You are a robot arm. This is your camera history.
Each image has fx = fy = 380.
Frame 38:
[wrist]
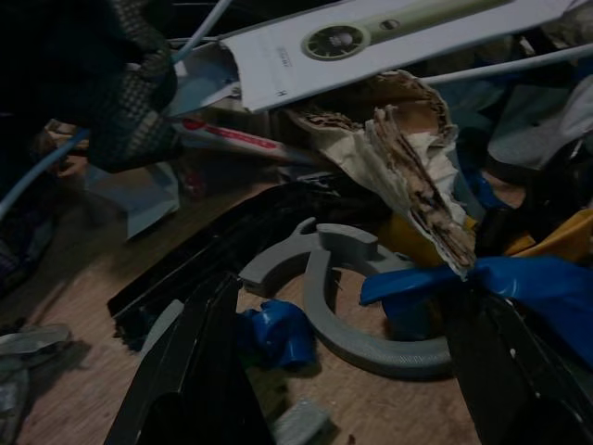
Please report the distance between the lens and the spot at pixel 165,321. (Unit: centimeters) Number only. 11.9
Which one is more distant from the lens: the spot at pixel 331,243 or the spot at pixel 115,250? spot at pixel 115,250
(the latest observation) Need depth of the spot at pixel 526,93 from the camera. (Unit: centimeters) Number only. 17.3
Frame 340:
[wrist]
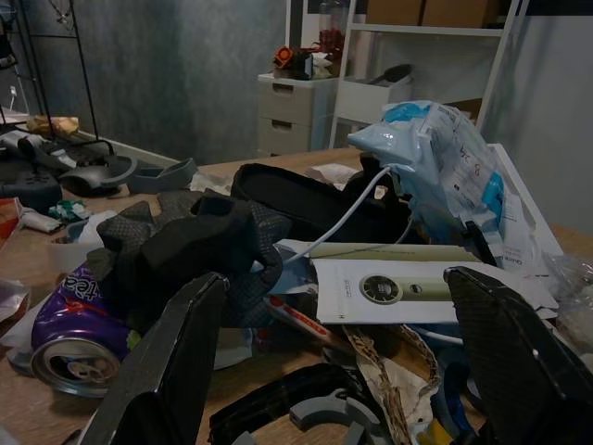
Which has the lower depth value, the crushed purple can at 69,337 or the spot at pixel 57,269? crushed purple can at 69,337
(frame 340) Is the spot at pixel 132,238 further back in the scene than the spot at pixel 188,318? yep
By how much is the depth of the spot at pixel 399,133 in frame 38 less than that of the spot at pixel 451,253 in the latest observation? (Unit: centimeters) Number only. 19.4
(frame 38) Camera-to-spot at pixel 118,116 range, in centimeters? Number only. 14.4
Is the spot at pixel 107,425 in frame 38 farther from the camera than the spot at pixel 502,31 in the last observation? nope
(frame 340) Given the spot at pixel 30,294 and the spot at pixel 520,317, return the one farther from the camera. spot at pixel 30,294
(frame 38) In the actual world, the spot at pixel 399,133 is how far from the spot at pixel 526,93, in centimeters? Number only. 11.7
